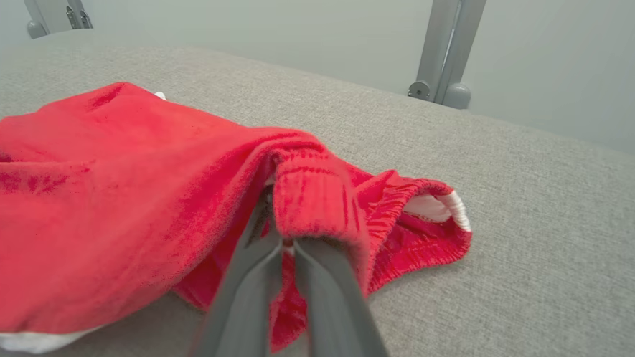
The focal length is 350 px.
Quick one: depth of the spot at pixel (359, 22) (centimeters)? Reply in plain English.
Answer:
The z-distance from the camera to the spot at pixel (359, 22) is 58.4 cm.
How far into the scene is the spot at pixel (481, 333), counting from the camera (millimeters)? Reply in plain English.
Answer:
The spot at pixel (481, 333) has a depth from the camera of 171 mm.
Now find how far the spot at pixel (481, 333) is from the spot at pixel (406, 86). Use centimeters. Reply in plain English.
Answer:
Measured in 3D, the distance from the spot at pixel (406, 86) to the spot at pixel (481, 333) is 51.2 cm.
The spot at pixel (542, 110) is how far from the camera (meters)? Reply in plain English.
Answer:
From the lens, the spot at pixel (542, 110) is about 0.552 m away.
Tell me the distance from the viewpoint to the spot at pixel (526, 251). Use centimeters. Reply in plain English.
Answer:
In this image, the depth of the spot at pixel (526, 251) is roughly 20.5 cm.
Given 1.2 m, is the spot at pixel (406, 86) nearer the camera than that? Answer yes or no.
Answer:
Yes
